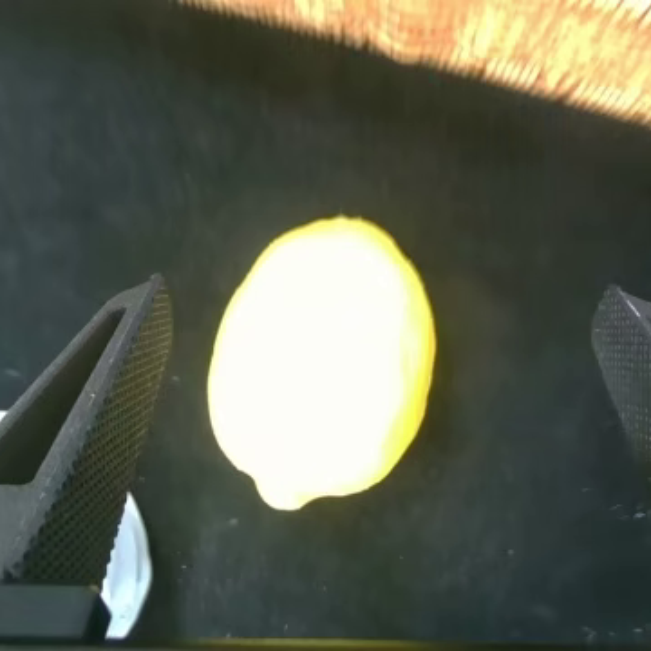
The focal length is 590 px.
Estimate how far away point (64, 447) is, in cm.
8.4
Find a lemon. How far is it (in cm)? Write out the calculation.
Pixel: (320, 362)
Endpoints: (285, 233), (355, 493)
Apparent span = √((355 - 285)² + (493 - 233)²) = 269 px
Actual span ≈ 7.8 cm
Depth = focal length × actual span / apparent span = 590 × 7.8 / 269 = 17.1 cm
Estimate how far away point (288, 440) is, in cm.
16.6
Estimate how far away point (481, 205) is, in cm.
20.0
